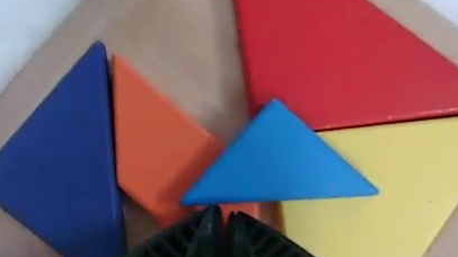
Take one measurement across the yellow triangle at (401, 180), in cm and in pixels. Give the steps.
Physical size ≈ 3.9 cm
Opposite edges: (329, 131), (450, 213)
Size in the image = √((450 − 329)² + (213 − 131)²) = 146 px
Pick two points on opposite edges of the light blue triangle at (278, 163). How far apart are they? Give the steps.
Physical size ≈ 2.6 cm
Opposite edges: (275, 100), (280, 201)
Size in the image = √((280 − 275)² + (201 − 100)²) = 101 px
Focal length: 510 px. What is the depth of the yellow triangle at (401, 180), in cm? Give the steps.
Depth = focal length × physical size / size in the image = 510 × 3.9 / 146 = 13.6 cm
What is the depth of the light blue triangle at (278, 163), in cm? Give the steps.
Depth = focal length × physical size / size in the image = 510 × 2.6 / 101 = 13.1 cm
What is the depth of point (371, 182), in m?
0.13
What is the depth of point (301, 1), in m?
0.14
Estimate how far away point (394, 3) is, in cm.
14.3
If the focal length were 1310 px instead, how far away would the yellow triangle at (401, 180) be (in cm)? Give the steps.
Depth = focal length × physical size / size in the image = 1310 × 3.9 / 146 = 35.0 cm
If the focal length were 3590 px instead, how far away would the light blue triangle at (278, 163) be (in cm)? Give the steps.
Depth = focal length × physical size / size in the image = 3590 × 2.6 / 101 = 92.4 cm
